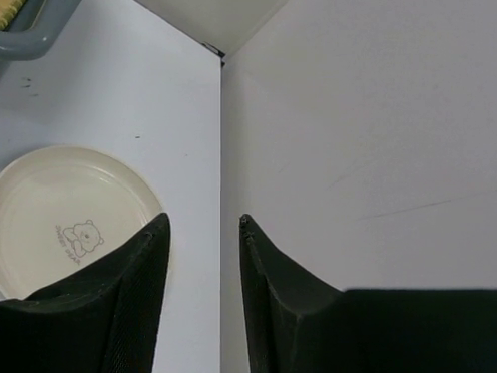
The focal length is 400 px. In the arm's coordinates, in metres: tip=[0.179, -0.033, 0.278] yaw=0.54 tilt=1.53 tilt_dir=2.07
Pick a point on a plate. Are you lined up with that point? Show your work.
Plate: pixel (64, 205)
Going straight down, the gripper lands at: (12, 350)
Offset right in the picture ≈ 0.009 m
Offset up in the picture ≈ 0.145 m
Picture right, in the arm's axes = (cos(yaw), sin(yaw)) = (cos(0.54), sin(0.54)) = (0.858, 0.514)
Picture up, in the arm's axes = (-sin(yaw), cos(yaw)) = (-0.514, 0.858)
Move = offset right * picture right + offset up * picture up = 0.009 * (0.858, 0.514) + 0.145 * (-0.514, 0.858) = (-0.067, 0.129) m
Goal = tip + move = (0.179, -0.033) + (-0.067, 0.129) = (0.112, 0.096) m
Distance to move = sqrt((-0.067)^2 + 0.129^2) = 0.145 m
Lined up (within 0.02 m)? 0.145 >= 0.02, so no
